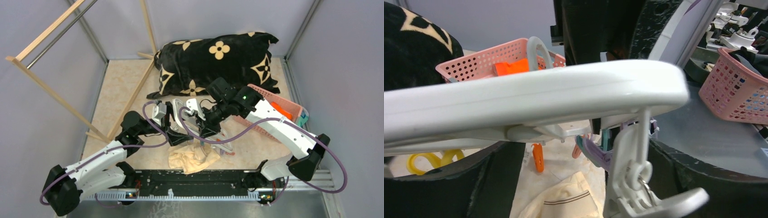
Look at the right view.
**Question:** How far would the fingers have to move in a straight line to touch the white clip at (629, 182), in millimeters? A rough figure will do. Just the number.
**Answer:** 71

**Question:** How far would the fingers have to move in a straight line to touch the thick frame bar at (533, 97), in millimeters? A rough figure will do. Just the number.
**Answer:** 99

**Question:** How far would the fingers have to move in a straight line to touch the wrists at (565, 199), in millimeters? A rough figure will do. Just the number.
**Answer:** 199

